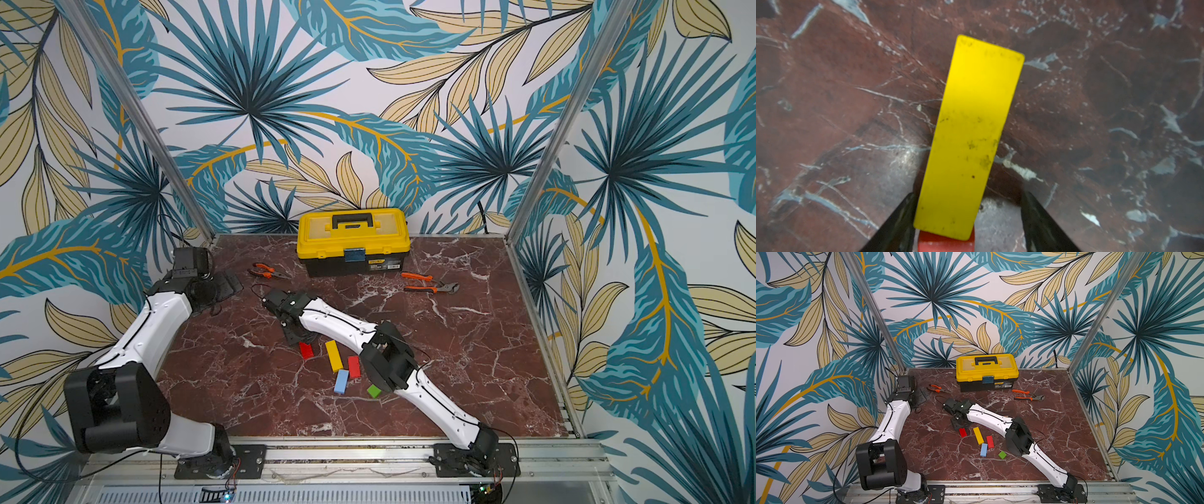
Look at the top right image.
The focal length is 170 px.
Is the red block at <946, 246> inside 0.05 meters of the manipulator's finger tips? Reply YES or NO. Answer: YES
